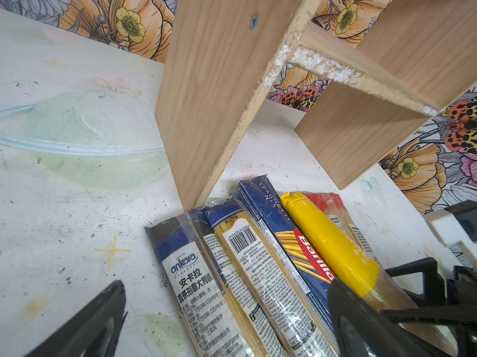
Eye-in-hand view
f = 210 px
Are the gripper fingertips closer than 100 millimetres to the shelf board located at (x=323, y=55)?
no

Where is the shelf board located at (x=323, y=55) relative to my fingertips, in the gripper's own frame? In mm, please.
The fingertips will meet the shelf board located at (x=323, y=55) after a gripper-frame move of 72 millimetres right, 94 millimetres up and 109 millimetres forward.

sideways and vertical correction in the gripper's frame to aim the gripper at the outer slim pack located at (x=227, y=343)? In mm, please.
To center the outer slim pack located at (x=227, y=343) on the tool axis, the gripper moves 1 millimetre right and 109 millimetres down.

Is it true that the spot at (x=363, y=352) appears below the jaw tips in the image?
Yes.

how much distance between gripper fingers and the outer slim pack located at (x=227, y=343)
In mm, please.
About 114 millimetres from the outer slim pack located at (x=227, y=343).

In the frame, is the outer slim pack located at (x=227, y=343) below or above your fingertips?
The outer slim pack located at (x=227, y=343) appears below the fingertips in the frame.

